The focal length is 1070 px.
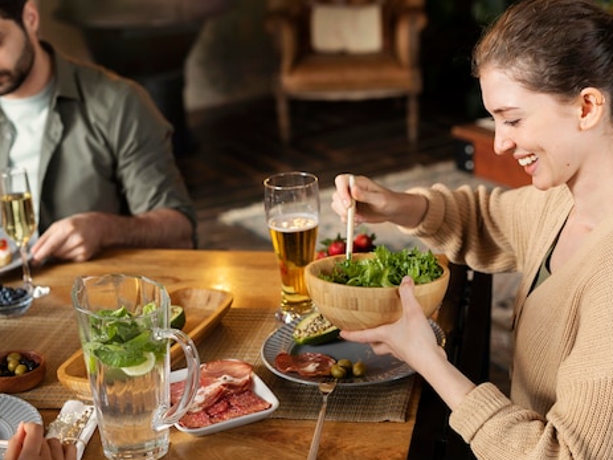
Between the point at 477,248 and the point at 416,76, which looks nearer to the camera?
the point at 477,248

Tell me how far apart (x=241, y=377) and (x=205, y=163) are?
3.78m

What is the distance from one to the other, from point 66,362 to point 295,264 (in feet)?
1.28

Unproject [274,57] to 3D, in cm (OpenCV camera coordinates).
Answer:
(-19, -102, 637)

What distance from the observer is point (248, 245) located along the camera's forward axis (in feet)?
13.4

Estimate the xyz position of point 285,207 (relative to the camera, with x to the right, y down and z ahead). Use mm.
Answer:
(-34, -36, 1715)

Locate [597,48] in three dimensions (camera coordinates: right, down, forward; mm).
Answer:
(376, -234, 1377)

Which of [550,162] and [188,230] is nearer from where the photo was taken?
[550,162]

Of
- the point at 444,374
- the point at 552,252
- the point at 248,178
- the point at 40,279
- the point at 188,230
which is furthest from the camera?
the point at 248,178

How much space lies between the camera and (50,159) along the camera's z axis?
7.99ft

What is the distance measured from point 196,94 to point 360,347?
469 centimetres

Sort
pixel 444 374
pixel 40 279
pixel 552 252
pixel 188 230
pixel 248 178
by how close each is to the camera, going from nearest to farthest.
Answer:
pixel 444 374
pixel 552 252
pixel 40 279
pixel 188 230
pixel 248 178

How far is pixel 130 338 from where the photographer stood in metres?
1.28

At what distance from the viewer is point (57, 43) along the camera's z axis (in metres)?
5.52

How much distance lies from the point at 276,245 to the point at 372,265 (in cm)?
28

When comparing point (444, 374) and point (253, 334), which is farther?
point (253, 334)

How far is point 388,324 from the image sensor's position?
139cm

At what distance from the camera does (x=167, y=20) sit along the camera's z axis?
5145 millimetres

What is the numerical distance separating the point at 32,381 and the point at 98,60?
381 cm

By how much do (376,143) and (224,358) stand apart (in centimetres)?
384

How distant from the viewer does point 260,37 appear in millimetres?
6284

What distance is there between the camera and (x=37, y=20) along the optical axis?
2.47 m

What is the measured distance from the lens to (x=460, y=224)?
1.86m
